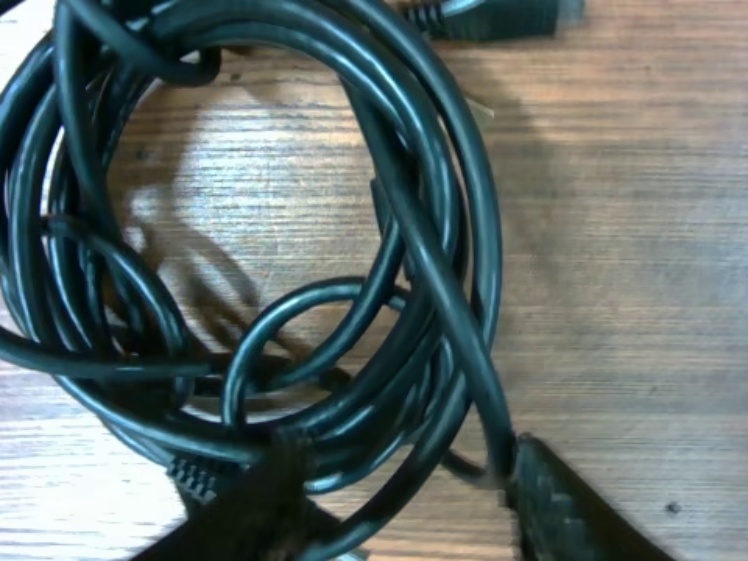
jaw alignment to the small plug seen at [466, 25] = Right 1.3 cm, up 7.4 cm.
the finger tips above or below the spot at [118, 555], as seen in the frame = Above.
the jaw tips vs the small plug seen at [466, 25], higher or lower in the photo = Lower.
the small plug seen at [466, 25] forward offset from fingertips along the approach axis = 7.4 cm.
